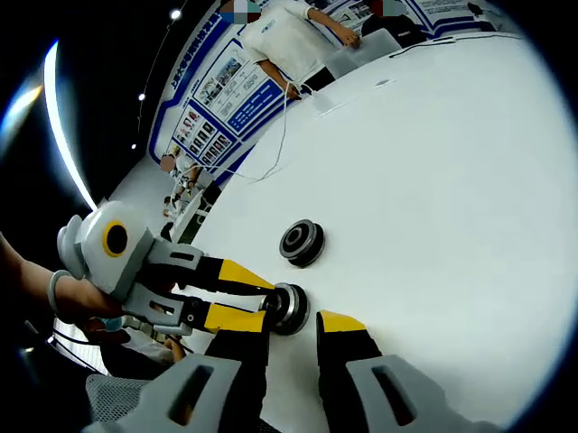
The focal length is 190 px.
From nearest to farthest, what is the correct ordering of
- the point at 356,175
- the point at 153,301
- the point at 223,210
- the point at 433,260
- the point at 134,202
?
the point at 433,260, the point at 153,301, the point at 356,175, the point at 223,210, the point at 134,202

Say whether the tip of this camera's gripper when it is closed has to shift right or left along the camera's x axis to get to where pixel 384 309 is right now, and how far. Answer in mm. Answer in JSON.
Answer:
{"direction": "right", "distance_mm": 52}

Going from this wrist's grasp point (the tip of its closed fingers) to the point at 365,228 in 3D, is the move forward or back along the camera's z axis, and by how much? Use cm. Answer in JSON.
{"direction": "forward", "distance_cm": 2.5}

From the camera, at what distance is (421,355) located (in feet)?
0.21

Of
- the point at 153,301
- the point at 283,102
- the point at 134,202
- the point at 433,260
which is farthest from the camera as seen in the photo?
the point at 134,202

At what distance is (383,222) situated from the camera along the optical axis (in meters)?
0.14

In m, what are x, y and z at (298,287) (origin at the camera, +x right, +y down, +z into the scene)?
(0.005, 0.052, 0.146)

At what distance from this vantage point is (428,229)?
0.11 metres

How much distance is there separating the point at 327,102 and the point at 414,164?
1.259 feet

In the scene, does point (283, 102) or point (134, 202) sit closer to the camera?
point (283, 102)

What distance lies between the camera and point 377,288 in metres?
0.11

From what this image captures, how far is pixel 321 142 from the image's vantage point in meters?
0.34

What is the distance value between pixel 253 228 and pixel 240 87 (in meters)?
2.49

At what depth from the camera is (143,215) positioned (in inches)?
119.64

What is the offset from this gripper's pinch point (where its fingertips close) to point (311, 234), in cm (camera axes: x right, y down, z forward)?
(1.2, -5.2, 4.0)

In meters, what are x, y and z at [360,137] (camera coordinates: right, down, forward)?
(0.100, -0.125, 0.248)

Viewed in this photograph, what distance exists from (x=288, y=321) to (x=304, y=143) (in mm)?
364

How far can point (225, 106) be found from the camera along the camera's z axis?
2240mm

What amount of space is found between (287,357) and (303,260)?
0.09 m

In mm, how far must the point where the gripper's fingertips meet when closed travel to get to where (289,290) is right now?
19

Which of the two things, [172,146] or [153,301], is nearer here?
[153,301]

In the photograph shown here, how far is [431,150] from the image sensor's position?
0.14 m

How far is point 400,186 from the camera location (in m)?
0.15

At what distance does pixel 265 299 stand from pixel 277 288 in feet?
0.04

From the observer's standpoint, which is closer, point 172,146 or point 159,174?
point 172,146

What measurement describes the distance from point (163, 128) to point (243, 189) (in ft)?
11.90

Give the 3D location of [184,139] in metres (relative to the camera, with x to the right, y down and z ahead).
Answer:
(-1.976, -1.525, 2.858)
